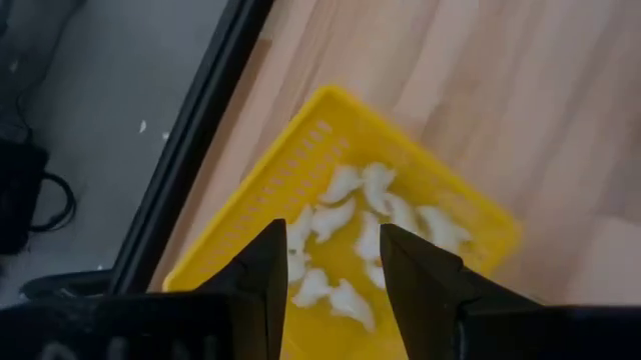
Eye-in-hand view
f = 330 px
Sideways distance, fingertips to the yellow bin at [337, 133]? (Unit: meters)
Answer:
Left: 0.002 m.
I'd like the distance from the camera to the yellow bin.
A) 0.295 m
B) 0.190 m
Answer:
B) 0.190 m
